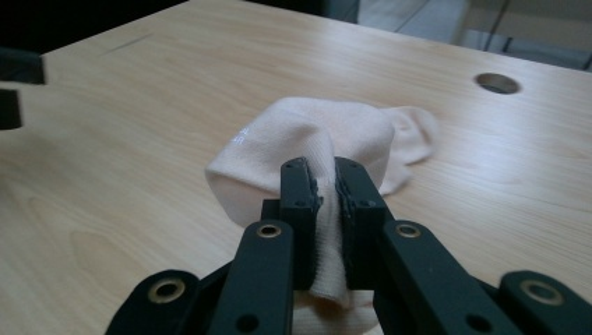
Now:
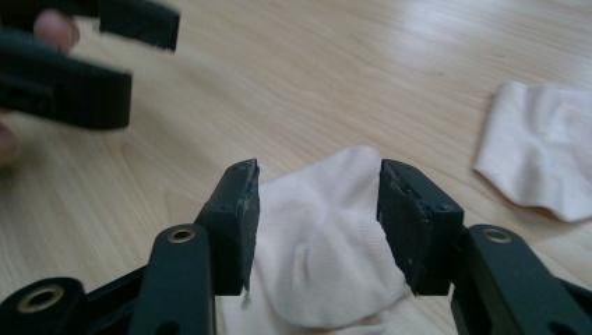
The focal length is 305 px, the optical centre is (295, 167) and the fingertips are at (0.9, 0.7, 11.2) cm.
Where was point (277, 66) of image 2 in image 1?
[169, 114]
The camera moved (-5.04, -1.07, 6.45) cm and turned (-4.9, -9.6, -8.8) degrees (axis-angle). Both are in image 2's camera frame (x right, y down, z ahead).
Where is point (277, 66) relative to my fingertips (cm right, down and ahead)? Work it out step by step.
In image 1: (169, 114)
Lens distortion: small
Corrected for the turn = (169, 114) rotated by (4.9, 9.6, 8.8) degrees = (234, 76)
Shift in x = 234 - 277 = -43 px
Pixels from centre = 234 - 295 = -61 px
Depth = (focal length · move right - pixels from centre · move ahead) / shift = (305 · (-5.04) - (-61) · 6.45) / (-43) = (-1537.2 - (-393.45)) / (-43) = -1143.75 / (-43) = 26.6 cm
Right of the camera = (x - centre x) · depth / focal length = (277 - 295) · 26.6 / 305 = -1.6 cm
Down from the camera = (y - centre y) · depth / focal length = (66 - 167) · 26.6 / 305 = -8.8 cm
Offset = (right, down, depth) - fingertips = (-1.6, -8.8, 26.6) - (0.9, 0.7, 11.2) = (-2.5, -9.5, 15.4) cm
Between the fingers? no
